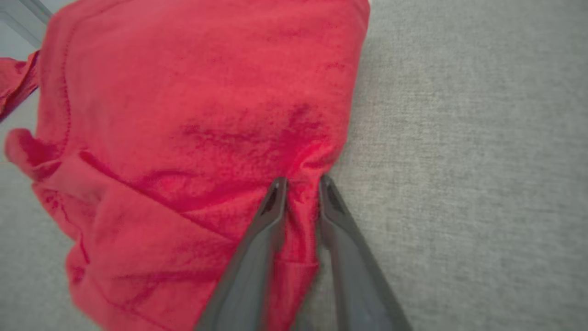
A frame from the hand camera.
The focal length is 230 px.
1. Guess how far the point at <62, 105> is from the lens. Reply in plain English.
Roughly 11 cm from the viewpoint.
2. Find the depth of the point at <387, 164>. Reply in plain English.
I'd estimate 10 cm.
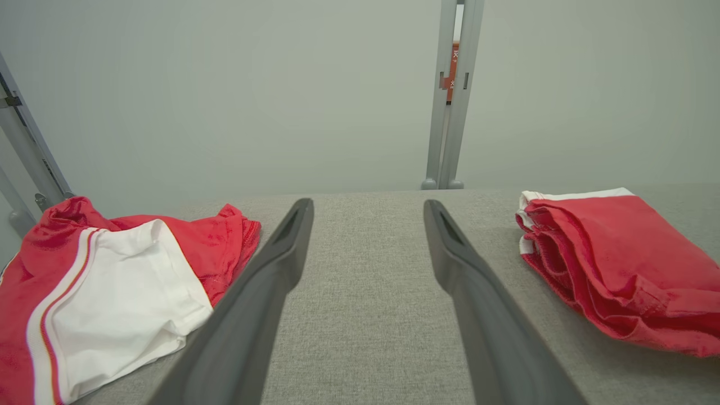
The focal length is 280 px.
3. Guess how far the point at <55, 187> is from the lens. Reply in plain English.
Roughly 71 cm from the viewpoint.
4. Find the depth of the point at <55, 117>. Reply in plain English.
I'd estimate 63 cm.
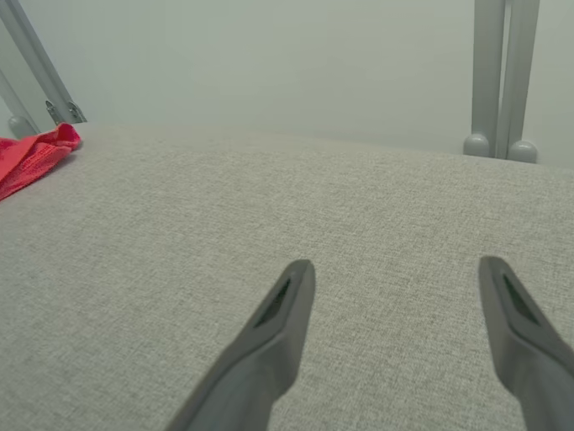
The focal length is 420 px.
5. Guess how far the point at <540, 421> is from the lens. Reply in plain English.
Roughly 6 cm from the viewpoint.
6. Find the depth of the point at <150, 285>. Reply in plain English.
I'd estimate 26 cm.
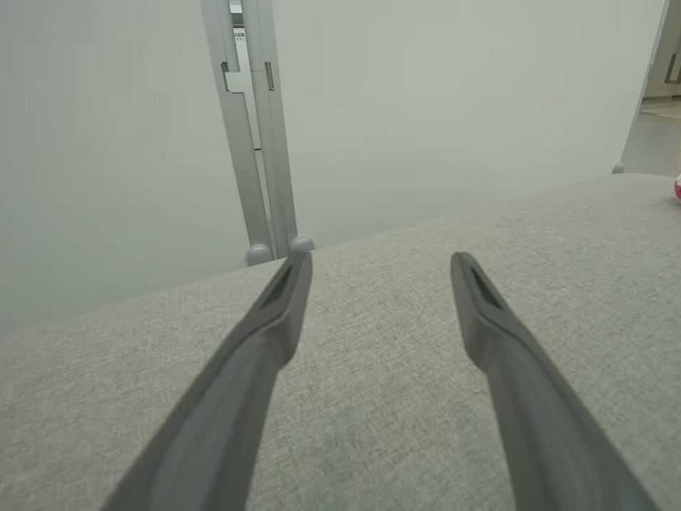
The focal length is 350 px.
7. Guess how far the point at <55, 240> is from the lens. Reply in plain English.
Roughly 46 cm from the viewpoint.
8. Find the depth of the point at <352, 99>. Reply in plain English.
I'd estimate 51 cm.
